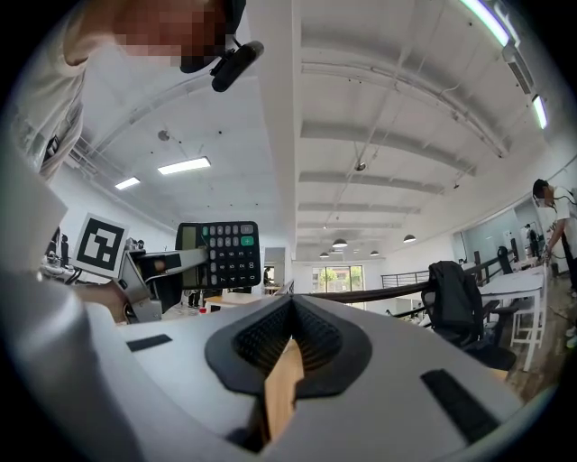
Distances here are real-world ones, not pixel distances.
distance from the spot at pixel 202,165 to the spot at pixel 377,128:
331.4 cm
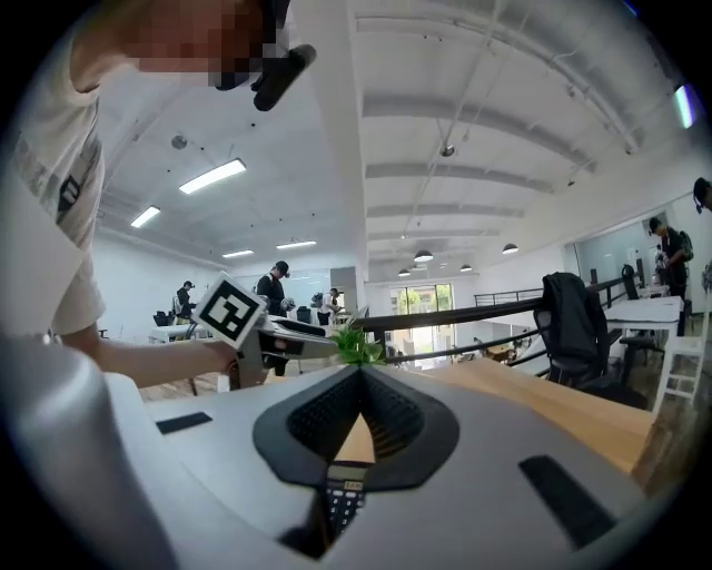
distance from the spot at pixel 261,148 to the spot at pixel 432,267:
730.5 cm
